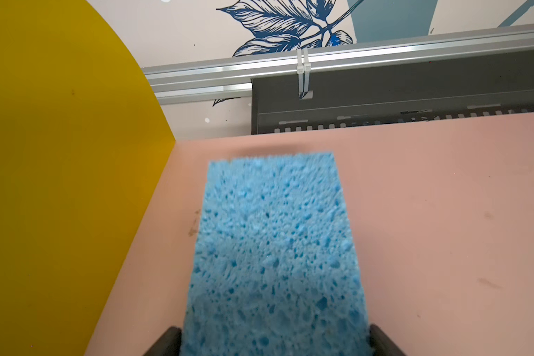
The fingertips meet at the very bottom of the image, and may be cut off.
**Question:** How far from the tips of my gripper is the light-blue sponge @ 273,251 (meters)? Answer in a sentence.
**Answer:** The Euclidean distance from the gripper fingertips to the light-blue sponge @ 273,251 is 0.033 meters.

